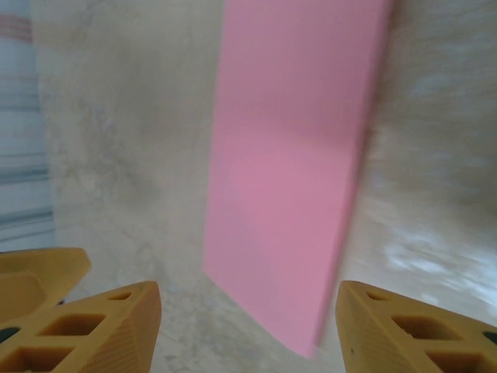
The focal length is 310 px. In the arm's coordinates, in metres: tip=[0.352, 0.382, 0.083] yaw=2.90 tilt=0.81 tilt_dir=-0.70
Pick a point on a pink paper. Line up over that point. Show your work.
Pink paper: at (297, 65)
Going straight down, the gripper lands at: (347, 243)
Error right in the picture ≈ -0.028 m
Error up in the picture ≈ 0.083 m
Picture right, in the arm's axes = (cos(yaw), sin(yaw)) = (cos(2.90), sin(2.90)) = (-0.971, 0.239)
Picture up, in the arm's axes = (-sin(yaw), cos(yaw)) = (-0.239, -0.971)
Move = error right * picture right + error up * picture up = -0.028 * (-0.971, 0.239) + 0.083 * (-0.239, -0.971) = (0.007, -0.087) m
New position = tip + move = (0.352, 0.382) + (0.007, -0.087) = (0.359, 0.295) m
Length of the move = sqrt(0.007^2 + (-0.087)^2) = 0.087 m
Lined up to begin with (within 0.02 m)? 0.087 >= 0.02, so no
